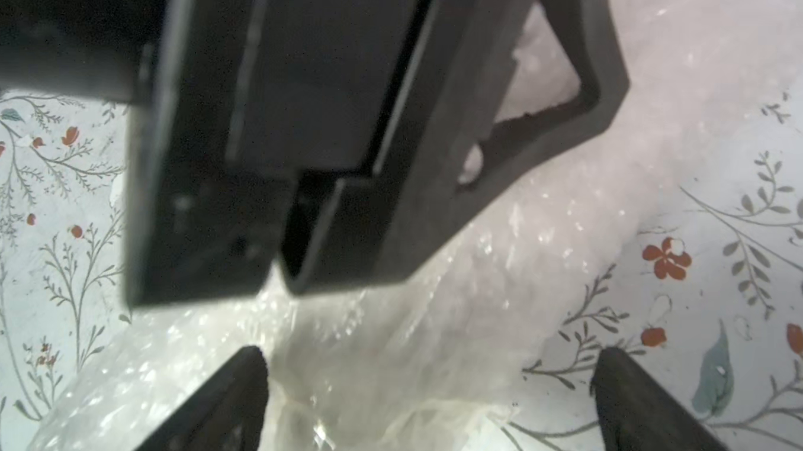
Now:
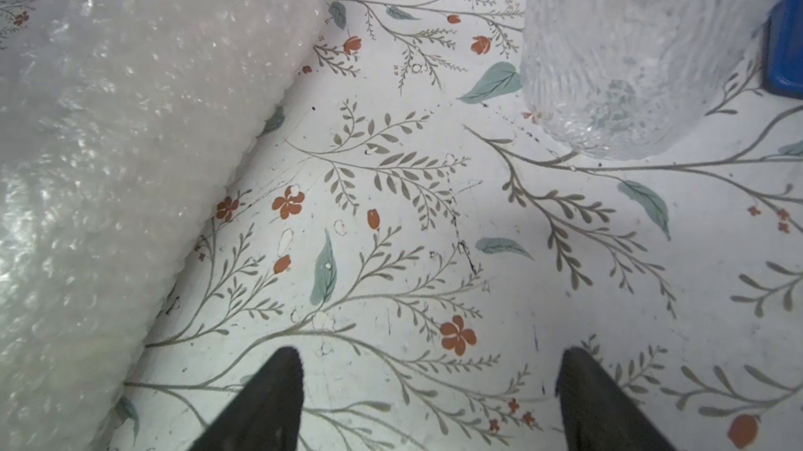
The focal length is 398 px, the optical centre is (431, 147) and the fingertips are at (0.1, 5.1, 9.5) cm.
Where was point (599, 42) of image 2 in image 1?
out of view
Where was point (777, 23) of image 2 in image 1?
out of view
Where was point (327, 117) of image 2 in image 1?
[733, 165]
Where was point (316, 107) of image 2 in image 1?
[718, 145]
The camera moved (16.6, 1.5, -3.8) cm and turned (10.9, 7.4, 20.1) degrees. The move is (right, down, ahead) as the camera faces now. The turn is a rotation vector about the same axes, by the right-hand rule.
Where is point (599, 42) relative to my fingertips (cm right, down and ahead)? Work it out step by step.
Same point in image 1: out of view, so can't triangulate
Depth by eye ≈ 12.2 cm
Right of the camera ≈ 5.2 cm
Down from the camera ≈ -3.0 cm
From the fingertips = (right, down, depth) - fingertips = (5.2, -3.0, 12.2) - (0.1, 5.1, 9.5) = (5.1, -8.1, 2.7) cm
Between the fingers? no
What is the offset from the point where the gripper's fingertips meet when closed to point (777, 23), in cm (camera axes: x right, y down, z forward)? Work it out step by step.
Same point in image 1: out of view, so can't triangulate
Depth by eye ≈ 17.6 cm
Right of the camera ≈ 15.4 cm
Down from the camera ≈ -5.1 cm
From the fingertips = (right, down, depth) - fingertips = (15.4, -5.1, 17.6) - (0.1, 5.1, 9.5) = (15.3, -10.2, 8.1) cm
Between the fingers? no
